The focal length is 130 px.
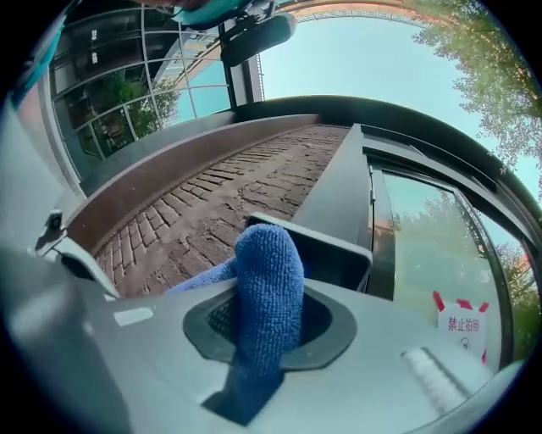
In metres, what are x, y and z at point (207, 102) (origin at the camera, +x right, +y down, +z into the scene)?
(-2.156, -3.683, 3.125)

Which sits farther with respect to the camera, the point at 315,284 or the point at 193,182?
the point at 193,182

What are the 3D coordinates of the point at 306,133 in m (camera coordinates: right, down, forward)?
(0.464, -1.083, 1.524)

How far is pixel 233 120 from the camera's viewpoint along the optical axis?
3.735 metres

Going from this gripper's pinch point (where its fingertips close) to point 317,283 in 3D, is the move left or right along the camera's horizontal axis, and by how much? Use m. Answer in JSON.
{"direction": "right", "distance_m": 0.038}

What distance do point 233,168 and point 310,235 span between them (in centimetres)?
79.2

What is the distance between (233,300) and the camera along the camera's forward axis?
0.071 meters

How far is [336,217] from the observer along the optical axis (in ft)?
0.758

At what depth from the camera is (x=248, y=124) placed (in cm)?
107.5

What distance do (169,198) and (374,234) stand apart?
0.976 metres

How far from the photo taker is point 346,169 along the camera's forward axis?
1.262 feet

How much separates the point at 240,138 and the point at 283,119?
848mm

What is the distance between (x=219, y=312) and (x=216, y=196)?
556mm

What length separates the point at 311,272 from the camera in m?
0.124

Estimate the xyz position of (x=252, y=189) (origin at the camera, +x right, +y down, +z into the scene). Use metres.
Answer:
(-0.088, -0.110, 0.560)

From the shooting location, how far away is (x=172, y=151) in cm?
63.9

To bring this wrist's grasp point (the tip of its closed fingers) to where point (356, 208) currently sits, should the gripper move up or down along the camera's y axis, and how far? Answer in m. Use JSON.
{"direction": "up", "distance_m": 0.064}

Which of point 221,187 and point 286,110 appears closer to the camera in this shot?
point 221,187

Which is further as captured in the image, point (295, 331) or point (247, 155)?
point (247, 155)

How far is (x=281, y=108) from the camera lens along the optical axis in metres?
3.087

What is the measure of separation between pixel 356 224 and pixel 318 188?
0.439 feet

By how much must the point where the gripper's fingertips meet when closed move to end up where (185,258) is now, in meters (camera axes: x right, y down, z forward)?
(-0.251, 0.079, 0.220)

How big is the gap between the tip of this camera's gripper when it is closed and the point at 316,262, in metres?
0.049

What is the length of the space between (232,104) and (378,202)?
17.699ft

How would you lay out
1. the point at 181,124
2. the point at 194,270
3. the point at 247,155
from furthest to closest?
the point at 181,124 > the point at 247,155 > the point at 194,270

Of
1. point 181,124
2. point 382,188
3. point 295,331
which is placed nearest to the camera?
point 295,331

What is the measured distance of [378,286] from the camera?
0.845ft
